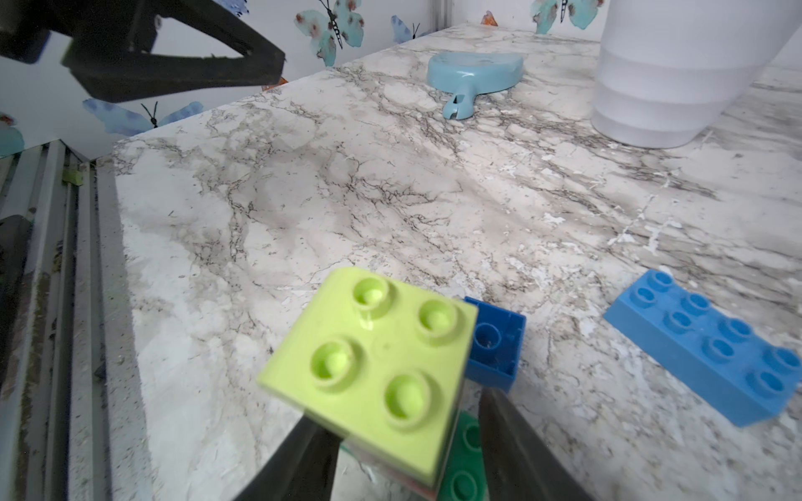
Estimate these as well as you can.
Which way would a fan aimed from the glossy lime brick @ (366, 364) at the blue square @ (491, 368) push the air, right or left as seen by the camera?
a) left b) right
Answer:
b
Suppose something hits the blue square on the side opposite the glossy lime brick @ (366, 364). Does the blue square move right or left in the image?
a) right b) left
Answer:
b
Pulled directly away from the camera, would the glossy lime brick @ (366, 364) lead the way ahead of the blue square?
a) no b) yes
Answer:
a
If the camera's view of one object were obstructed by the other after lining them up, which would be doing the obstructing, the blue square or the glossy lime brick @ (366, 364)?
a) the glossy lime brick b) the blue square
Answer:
a
